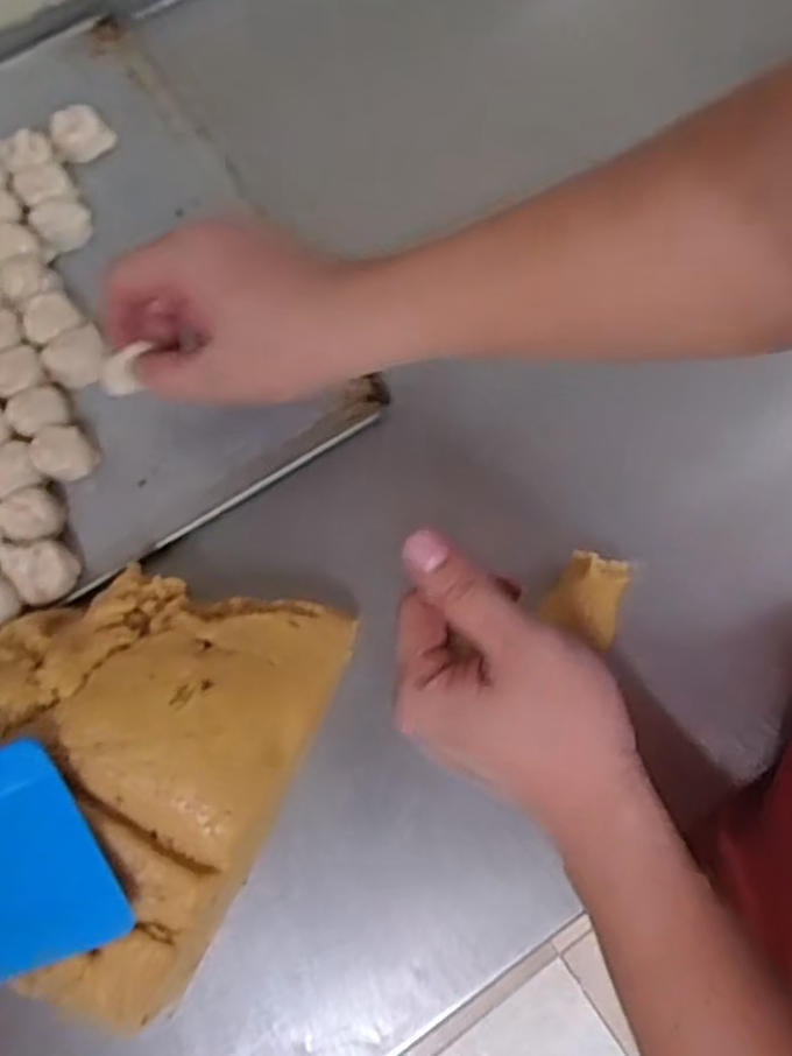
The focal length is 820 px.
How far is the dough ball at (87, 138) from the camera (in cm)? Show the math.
Opposite edges: (64, 108), (97, 159)
Physical size: about 3.7 cm
Size in pixels = sqrt((97 - 64)^2 + (159 - 108)^2) = 61 px
Depth = focal length * physical size / size in pixels = 820 * 3.7 / 61 = 49.7 cm
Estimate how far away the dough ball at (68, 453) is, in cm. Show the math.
Opposite edges: (29, 453), (98, 453)
Physical size: about 3.7 cm
Size in pixels = 98 - 29 = 69 px
Depth = focal length * physical size / size in pixels = 820 * 3.7 / 69 = 44.0 cm
